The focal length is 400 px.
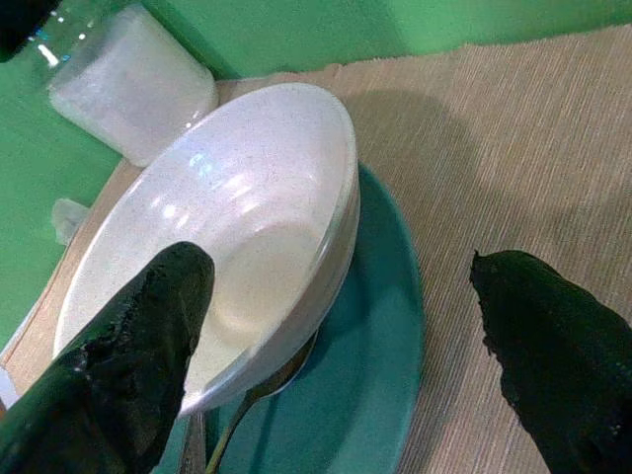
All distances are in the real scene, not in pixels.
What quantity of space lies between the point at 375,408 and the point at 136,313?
87mm

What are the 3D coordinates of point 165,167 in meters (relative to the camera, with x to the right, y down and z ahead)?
(-0.080, -0.035, 0.213)

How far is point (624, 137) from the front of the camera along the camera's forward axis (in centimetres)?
14.0

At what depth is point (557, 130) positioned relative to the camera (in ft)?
0.508

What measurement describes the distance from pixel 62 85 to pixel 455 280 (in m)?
0.263

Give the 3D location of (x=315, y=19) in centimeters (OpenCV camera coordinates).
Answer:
(0.0, -12.6, 23.5)

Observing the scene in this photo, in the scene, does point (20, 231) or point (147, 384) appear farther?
point (20, 231)

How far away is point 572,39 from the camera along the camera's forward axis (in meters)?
0.170

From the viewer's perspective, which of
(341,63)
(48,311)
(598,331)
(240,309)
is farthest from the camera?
(48,311)

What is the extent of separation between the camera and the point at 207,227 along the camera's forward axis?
215 millimetres

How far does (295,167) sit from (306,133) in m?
0.019

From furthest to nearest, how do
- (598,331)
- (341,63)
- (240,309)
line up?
(341,63)
(240,309)
(598,331)

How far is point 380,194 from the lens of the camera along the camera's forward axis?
0.568 ft

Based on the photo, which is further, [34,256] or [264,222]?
[34,256]

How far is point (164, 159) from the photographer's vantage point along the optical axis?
8.35 inches

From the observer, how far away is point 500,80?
18.1cm

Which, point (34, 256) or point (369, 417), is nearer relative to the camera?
point (369, 417)

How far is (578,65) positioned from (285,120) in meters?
0.124

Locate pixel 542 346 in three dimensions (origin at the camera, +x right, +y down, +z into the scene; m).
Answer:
(0.041, 0.021, 0.072)

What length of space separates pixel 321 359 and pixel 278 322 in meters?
0.052

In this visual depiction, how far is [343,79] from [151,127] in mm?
144

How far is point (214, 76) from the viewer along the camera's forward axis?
33.6 centimetres

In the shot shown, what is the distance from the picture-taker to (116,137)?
0.285 m
